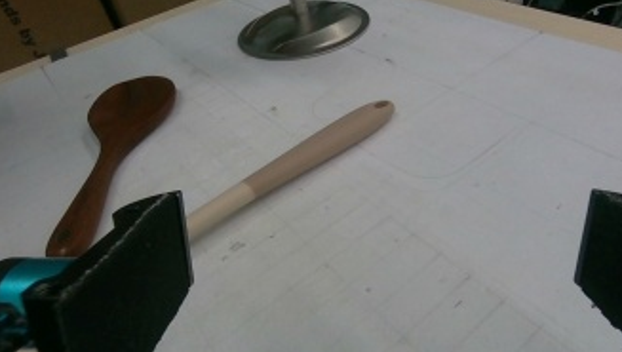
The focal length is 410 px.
What distance separates point 168,250 from the camera?
3.2 inches
Is the separation between point 0,71 and the camera under 90 inches? Yes or no?
yes
How much more distant from the viewpoint is point 352,295 than point 111,320?
5.6 inches
Check whether the distance from the camera to point 550,225 is below 12 inches. Yes or no?
yes
does point 531,299 exceed 4 inches in distance from the camera
Yes or no?
yes
What's the distance to point 107,151 from the camera position?
12.8 inches
